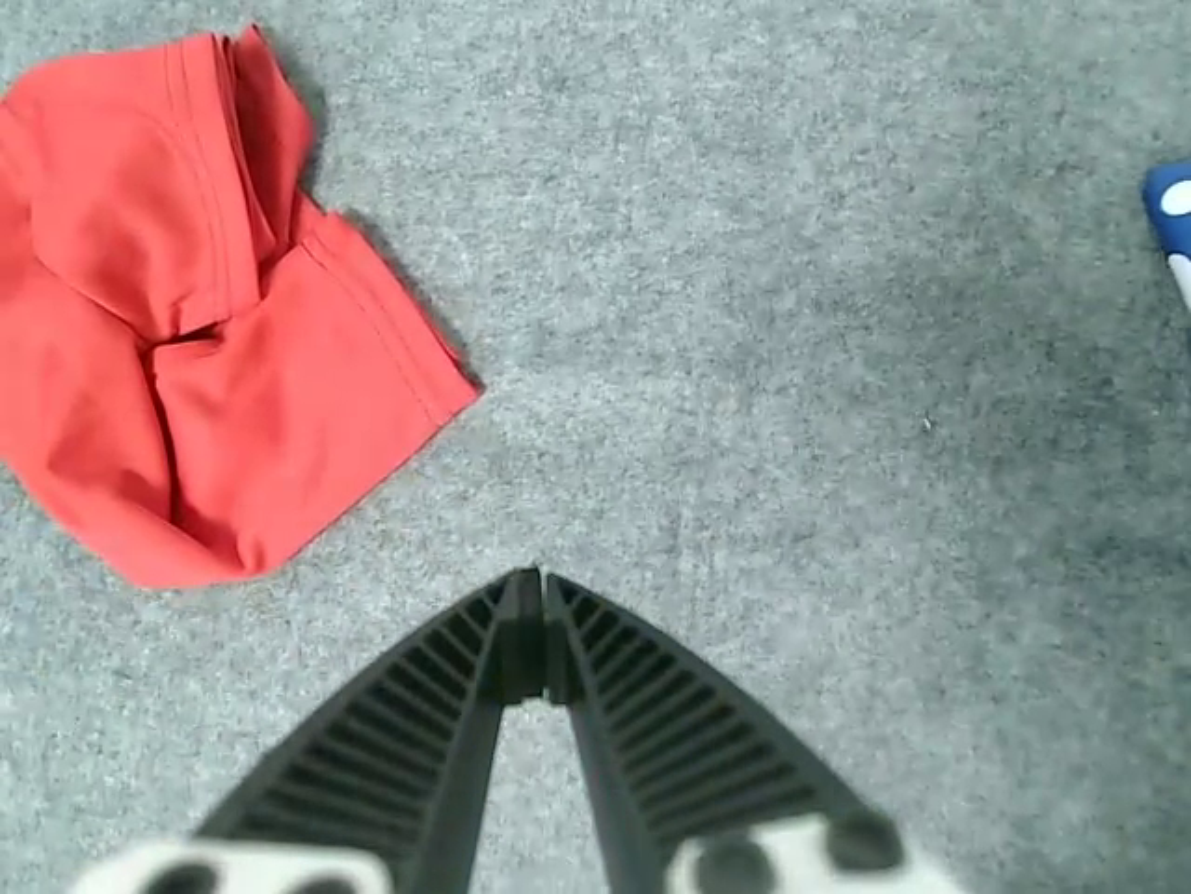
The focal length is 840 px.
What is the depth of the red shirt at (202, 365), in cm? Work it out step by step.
Actual size ≈ 19.7 cm
Opposite edges: (26, 75), (310, 541)
Size in the image = sqrt((310 - 26)^2 + (541 - 75)^2) = 546 px
Distance from the camera = focal length * actual size / size in the image = 840 * 19.7 / 546 = 30.3 cm
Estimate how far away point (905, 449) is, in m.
0.281
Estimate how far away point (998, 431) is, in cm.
27.6
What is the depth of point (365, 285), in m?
0.312
